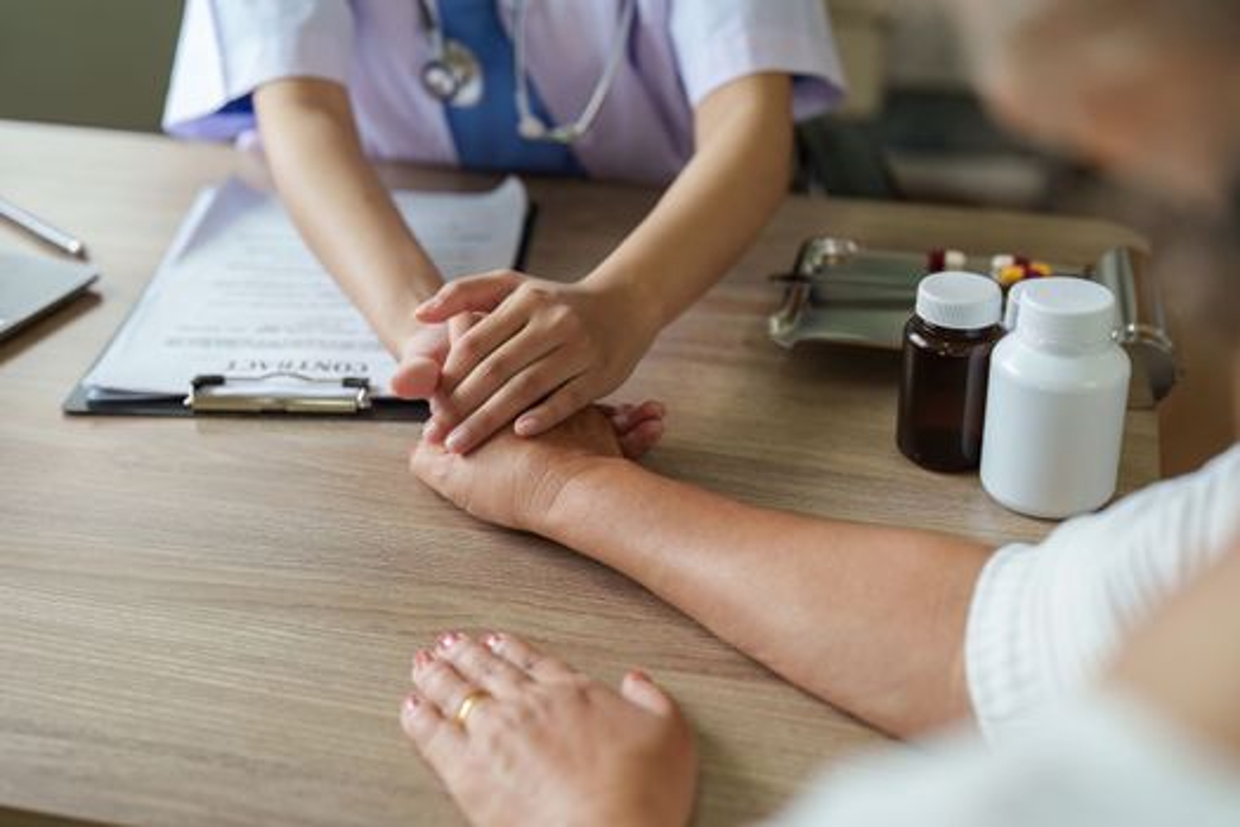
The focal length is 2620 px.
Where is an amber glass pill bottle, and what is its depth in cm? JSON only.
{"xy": [948, 369], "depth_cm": 125.2}
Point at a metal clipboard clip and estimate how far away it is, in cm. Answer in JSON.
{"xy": [277, 393], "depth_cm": 134.6}
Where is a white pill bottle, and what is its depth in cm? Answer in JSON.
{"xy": [1056, 400], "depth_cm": 119.8}
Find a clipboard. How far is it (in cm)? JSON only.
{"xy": [260, 386], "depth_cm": 135.5}
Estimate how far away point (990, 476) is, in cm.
125.0
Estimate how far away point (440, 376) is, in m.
1.31
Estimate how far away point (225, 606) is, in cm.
120.1
